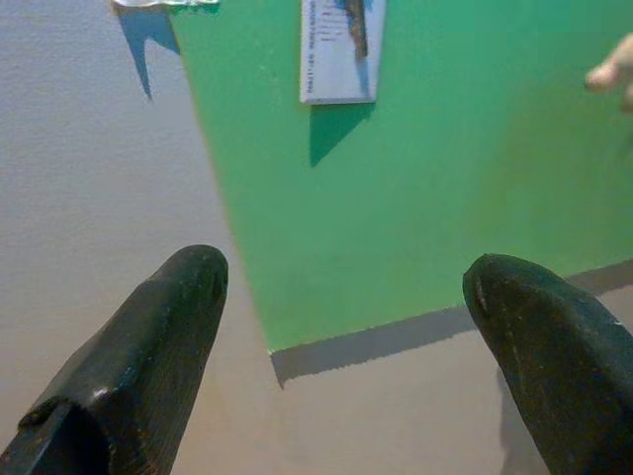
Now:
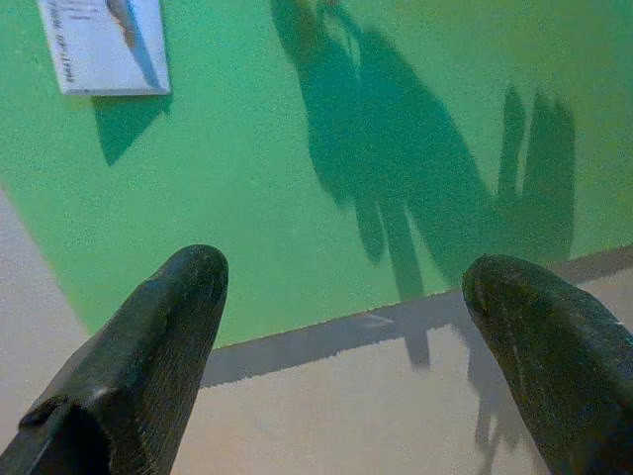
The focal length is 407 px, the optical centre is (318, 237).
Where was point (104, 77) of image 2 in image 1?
[330, 88]
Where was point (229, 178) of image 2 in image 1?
[406, 178]
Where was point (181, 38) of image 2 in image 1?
[394, 54]
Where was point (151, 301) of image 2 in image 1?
on the gripper
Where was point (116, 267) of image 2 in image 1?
[293, 258]
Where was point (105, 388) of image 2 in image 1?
on the gripper
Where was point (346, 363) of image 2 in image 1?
[455, 352]
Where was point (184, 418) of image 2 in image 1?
on the gripper
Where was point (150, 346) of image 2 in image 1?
on the gripper
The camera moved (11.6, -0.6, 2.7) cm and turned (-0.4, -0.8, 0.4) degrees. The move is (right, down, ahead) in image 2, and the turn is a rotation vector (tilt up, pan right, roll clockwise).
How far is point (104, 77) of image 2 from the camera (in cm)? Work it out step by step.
In image 1: (330, 88)
Lens distortion: small
Without the rotation = (330, 88) rotated by (0.4, 0.8, -0.4) degrees = (335, 85)
Shift in x = 335 - 104 = 231 px
Pixels from centre = 335 - 318 = 17 px
Depth = (focal length · move right - pixels from centre · move ahead) / shift = (407 · 11.6 - 17 · 2.7) / 231 = (4721.2 - 45.9) / 231 = 4675.3 / 231 = 20.2 cm
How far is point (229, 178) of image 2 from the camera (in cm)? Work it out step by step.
In image 1: (406, 178)
Lens distortion: small
Without the rotation = (406, 178) rotated by (0.4, 0.8, -0.4) degrees = (412, 174)
Shift in x = 412 - 229 = 183 px
Pixels from centre = 412 - 318 = 94 px
Depth = (focal length · move right - pixels from centre · move ahead) / shift = (407 · 11.6 - 94 · 2.7) / 183 = (4721.2 - 253.8) / 183 = 4467.4 / 183 = 24.4 cm
